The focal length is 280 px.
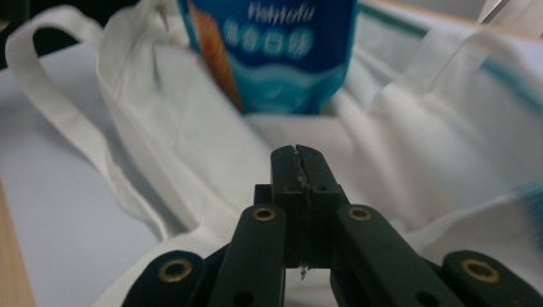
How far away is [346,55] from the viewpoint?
166mm

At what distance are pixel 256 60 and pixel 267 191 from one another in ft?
0.362

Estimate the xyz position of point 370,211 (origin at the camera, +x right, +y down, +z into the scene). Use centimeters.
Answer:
(2.6, 1.5, 7.2)

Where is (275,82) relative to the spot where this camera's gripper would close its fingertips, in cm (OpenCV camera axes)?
(-0.6, -5.3, 6.9)

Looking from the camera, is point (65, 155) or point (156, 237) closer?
point (156, 237)

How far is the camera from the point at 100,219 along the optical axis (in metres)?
0.210

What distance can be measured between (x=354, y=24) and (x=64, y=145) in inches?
10.81

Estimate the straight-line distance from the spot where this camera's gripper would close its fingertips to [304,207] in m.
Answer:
0.033

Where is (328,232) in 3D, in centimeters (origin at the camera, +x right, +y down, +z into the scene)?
(1.6, 2.3, 7.9)

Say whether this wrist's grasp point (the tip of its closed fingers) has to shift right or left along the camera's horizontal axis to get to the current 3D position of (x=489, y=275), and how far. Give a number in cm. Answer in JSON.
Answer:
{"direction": "right", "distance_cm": 3.4}

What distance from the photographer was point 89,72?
340mm

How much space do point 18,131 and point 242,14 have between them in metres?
0.275

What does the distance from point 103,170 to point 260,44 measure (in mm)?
176

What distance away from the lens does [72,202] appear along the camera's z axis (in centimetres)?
22.1

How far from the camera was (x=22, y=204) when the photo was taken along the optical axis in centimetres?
22.4

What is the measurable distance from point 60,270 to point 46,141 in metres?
0.144

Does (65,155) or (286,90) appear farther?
(65,155)

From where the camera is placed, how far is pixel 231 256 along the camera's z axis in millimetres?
57

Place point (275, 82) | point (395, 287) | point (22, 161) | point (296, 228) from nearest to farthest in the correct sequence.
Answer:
point (395, 287) < point (296, 228) < point (275, 82) < point (22, 161)

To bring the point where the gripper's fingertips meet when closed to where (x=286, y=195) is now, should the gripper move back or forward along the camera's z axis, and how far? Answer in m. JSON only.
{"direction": "back", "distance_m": 0.033}

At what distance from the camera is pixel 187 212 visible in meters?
0.205

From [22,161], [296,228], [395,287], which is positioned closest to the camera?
[395,287]

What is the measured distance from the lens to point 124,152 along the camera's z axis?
0.253 m

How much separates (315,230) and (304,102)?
0.125 meters

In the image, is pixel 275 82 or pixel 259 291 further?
pixel 275 82

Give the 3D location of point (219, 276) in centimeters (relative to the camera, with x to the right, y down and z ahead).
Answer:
(-1.0, 2.3, 5.2)

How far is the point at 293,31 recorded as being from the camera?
15.6cm
